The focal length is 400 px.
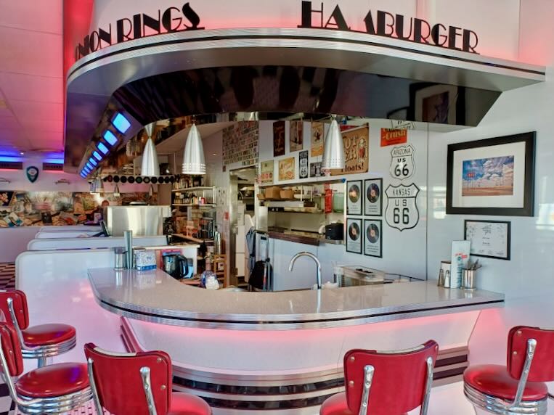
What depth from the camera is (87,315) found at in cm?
378

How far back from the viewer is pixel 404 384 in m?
1.68

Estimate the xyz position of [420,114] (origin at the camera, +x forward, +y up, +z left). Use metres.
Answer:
(2.84, 0.65, -1.00)

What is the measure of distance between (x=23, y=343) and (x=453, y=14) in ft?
11.7

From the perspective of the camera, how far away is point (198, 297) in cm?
254

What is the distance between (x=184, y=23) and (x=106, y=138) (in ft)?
7.89

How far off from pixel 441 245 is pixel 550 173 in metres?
1.03

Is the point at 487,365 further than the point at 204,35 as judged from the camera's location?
Yes

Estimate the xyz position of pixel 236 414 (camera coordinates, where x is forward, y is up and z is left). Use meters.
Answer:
(2.25, -1.16, 0.23)

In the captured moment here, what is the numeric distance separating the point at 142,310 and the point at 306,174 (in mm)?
3606

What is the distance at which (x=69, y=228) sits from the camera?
26.1ft

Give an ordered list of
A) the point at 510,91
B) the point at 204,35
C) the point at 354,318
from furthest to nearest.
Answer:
1. the point at 510,91
2. the point at 354,318
3. the point at 204,35

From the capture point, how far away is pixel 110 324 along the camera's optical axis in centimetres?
381

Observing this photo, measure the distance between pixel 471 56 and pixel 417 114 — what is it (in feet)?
1.74

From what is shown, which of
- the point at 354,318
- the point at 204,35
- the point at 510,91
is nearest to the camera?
the point at 204,35

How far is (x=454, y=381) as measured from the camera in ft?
9.56

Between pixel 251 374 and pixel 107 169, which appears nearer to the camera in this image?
pixel 251 374

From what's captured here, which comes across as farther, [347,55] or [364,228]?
[364,228]

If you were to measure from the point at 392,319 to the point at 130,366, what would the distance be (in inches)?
61.0

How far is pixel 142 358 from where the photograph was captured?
1585 millimetres

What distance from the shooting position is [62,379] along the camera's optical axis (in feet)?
6.90

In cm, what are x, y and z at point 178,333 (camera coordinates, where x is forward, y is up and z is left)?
(242, -76, 59)

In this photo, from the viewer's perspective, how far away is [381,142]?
4124 millimetres
